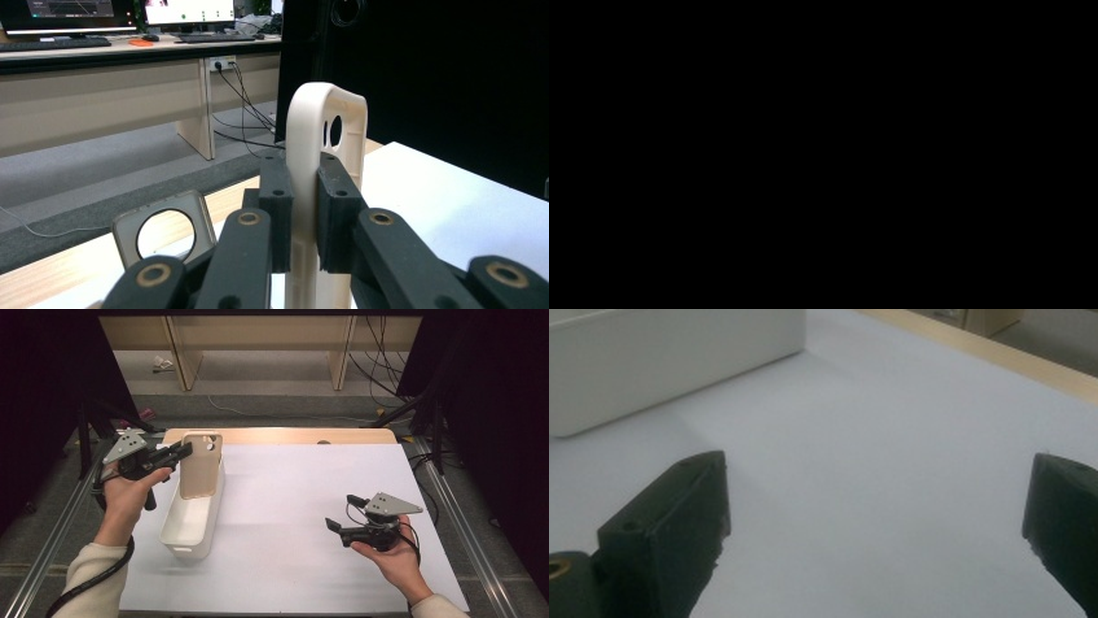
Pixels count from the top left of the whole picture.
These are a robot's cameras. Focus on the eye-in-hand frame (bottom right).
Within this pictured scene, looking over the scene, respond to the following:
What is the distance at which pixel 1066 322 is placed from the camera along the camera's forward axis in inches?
81.52

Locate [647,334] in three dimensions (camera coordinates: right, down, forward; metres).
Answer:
(-0.142, -0.104, 0.317)

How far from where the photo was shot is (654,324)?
31.6 cm

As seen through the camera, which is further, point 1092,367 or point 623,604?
point 1092,367

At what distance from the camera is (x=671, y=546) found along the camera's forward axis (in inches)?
2.86

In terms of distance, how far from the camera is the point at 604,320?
0.960 feet

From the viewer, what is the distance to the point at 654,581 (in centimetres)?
6.8

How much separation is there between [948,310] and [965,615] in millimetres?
2241

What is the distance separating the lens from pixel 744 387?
0.385 m

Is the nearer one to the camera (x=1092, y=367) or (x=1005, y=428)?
(x=1005, y=428)

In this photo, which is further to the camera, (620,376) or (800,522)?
(620,376)

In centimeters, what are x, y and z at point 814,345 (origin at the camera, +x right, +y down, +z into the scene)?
(-1.0, -13.6, 44.6)

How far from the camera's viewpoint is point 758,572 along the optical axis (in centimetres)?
23.4

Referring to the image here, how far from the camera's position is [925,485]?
280 millimetres

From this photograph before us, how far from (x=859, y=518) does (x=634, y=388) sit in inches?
8.81

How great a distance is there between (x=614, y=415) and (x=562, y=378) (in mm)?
51

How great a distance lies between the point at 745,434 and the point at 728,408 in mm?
43
